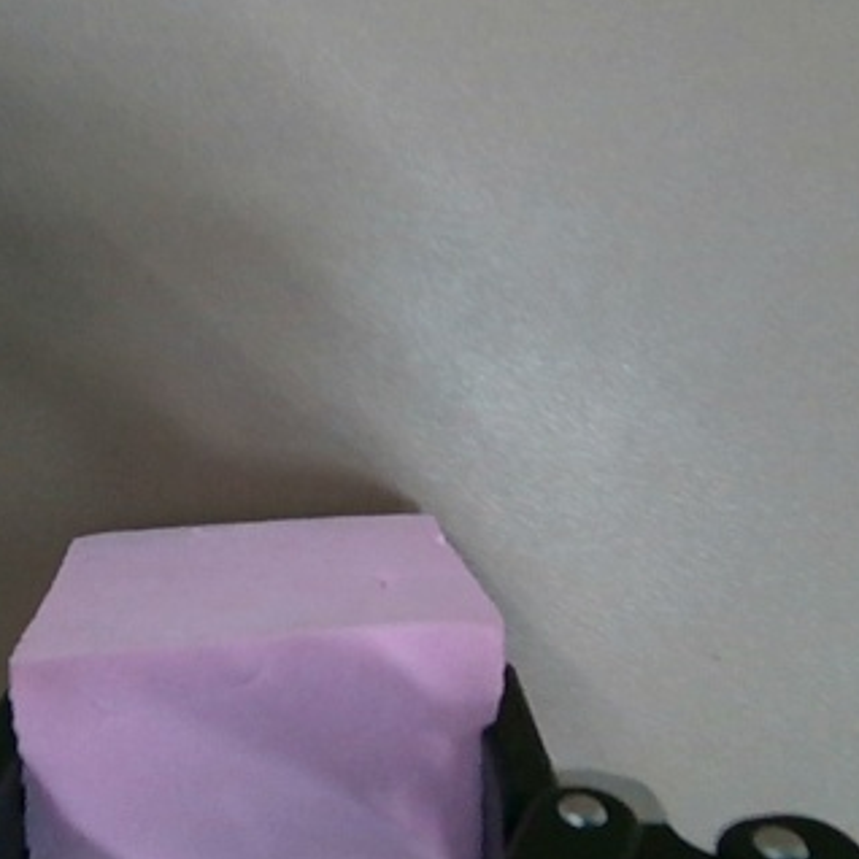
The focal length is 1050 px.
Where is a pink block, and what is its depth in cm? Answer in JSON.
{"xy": [257, 700], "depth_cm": 13.5}
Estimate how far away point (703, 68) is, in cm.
18.8
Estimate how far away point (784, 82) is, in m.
0.189
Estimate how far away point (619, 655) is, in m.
0.194
